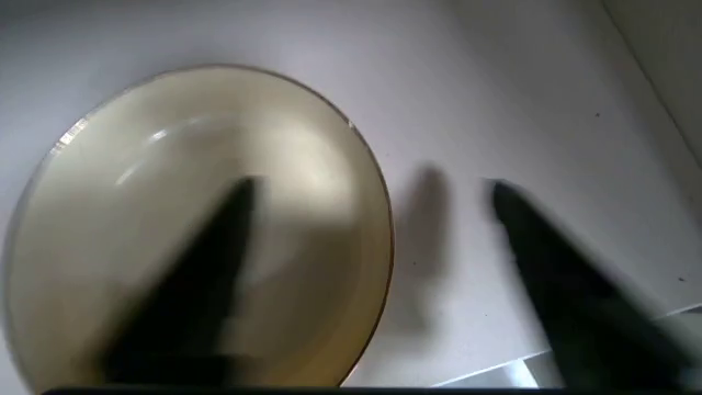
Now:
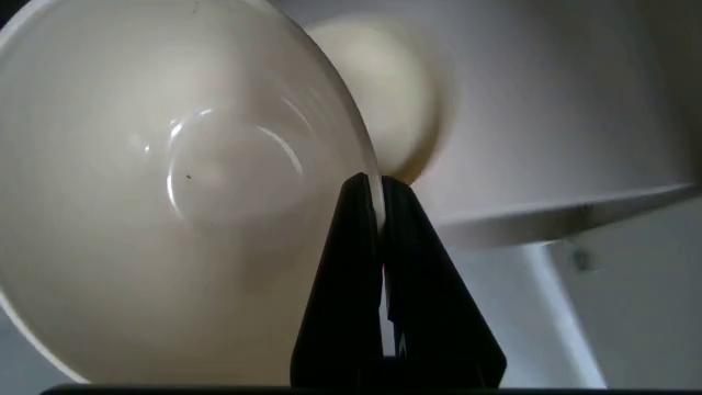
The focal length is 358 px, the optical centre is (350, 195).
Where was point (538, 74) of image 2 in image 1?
[517, 151]
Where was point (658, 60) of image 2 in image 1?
[675, 125]
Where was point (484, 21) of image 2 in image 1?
[425, 77]
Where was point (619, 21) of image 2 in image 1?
[607, 72]
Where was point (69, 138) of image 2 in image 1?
out of view
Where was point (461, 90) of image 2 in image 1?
[410, 184]
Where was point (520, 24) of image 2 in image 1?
[477, 80]
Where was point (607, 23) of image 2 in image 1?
[592, 75]
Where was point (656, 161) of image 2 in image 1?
out of view
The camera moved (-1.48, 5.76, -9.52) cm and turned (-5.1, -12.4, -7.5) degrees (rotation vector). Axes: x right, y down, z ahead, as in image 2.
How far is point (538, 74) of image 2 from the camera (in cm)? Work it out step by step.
Same point in image 1: (517, 151)
Lens distortion: small
Corrected for the turn = (517, 151) rotated by (5.1, 12.4, 7.5) degrees = (635, 141)
Disparity in x = 635 - 538 = 97 px
Pixels from centre = 635 - 350 = 285 px
Depth = (focal length · move right - pixels from centre · move ahead) / disparity = (358 · (-1.48) - 285 · (-9.52)) / 97 = (-529.84 - (-2713.2)) / 97 = 2183.36 / 97 = 22.5 cm
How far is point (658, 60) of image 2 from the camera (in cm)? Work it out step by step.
Same point in image 1: (675, 125)
Lens distortion: small
Corrected for the turn = (675, 125) rotated by (5.1, 12.4, 7.5) degrees = (876, 129)
Disparity in x = 876 - 658 = 218 px
Pixels from centre = 876 - 350 = 526 px
Depth = (focal length · move right - pixels from centre · move ahead) / disparity = (358 · (-1.48) - 526 · (-9.52)) / 218 = (-529.84 - (-5007.52)) / 218 = 4477.68 / 218 = 20.5 cm
